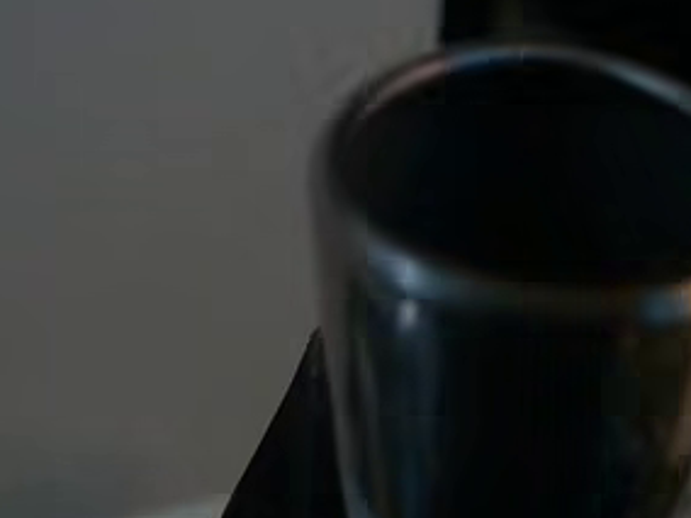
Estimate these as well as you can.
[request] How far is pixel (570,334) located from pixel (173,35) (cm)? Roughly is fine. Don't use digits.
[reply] forty-three centimetres
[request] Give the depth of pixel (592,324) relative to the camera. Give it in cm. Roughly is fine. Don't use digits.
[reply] seven centimetres
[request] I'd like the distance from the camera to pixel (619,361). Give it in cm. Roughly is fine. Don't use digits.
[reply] seven centimetres
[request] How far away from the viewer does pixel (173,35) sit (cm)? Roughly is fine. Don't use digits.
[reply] forty-seven centimetres
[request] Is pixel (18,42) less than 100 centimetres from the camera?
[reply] yes
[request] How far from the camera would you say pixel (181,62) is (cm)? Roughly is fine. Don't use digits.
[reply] forty-eight centimetres
